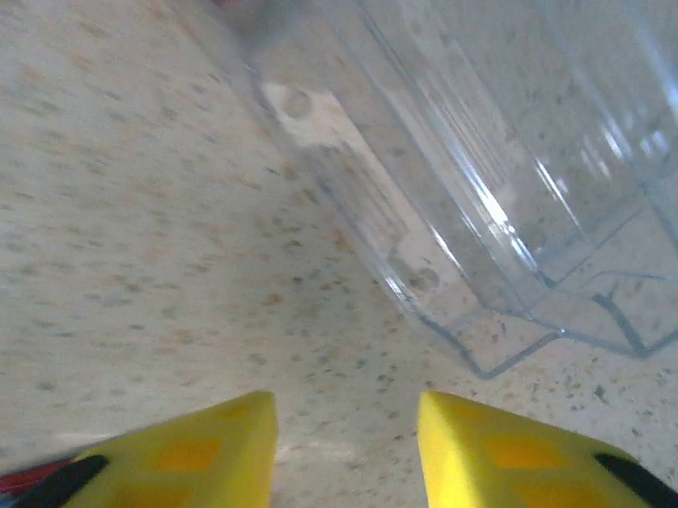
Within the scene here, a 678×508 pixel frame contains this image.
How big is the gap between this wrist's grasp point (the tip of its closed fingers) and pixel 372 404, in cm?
4.0

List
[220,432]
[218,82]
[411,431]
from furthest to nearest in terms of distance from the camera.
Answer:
[411,431]
[218,82]
[220,432]

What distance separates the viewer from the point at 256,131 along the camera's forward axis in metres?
0.115

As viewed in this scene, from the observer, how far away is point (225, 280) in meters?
0.121

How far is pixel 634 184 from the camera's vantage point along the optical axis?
123 millimetres

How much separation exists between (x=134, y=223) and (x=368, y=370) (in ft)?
0.266

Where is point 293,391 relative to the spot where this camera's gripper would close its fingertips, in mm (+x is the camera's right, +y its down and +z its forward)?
(-16, 6, 35)

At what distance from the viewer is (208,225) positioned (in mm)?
118

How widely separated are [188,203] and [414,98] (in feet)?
0.230

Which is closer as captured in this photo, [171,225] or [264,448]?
[264,448]

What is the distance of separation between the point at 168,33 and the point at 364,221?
73 mm

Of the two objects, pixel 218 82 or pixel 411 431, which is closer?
pixel 218 82

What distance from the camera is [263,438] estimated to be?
8.2 cm

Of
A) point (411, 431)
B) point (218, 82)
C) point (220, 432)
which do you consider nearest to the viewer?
point (220, 432)

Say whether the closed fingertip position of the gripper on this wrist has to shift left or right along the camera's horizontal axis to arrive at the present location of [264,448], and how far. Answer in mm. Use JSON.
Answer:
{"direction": "left", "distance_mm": 17}

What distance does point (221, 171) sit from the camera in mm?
116

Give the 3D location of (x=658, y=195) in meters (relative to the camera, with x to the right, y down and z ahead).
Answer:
(0.096, -0.019, 0.124)

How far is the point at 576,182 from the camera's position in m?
0.122

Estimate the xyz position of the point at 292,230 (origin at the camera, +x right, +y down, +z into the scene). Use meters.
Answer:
(-0.014, -0.008, 0.120)

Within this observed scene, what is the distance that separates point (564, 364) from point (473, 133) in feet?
0.258

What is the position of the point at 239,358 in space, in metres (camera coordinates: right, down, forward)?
(-0.030, 0.030, 0.125)

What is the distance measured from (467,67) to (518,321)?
3.02 inches

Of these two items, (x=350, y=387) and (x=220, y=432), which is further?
(x=350, y=387)

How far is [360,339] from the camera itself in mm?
126

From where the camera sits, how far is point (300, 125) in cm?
11.5

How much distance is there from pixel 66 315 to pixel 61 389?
23mm

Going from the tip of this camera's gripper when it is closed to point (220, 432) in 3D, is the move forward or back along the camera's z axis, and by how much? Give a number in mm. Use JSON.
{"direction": "back", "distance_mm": 21}
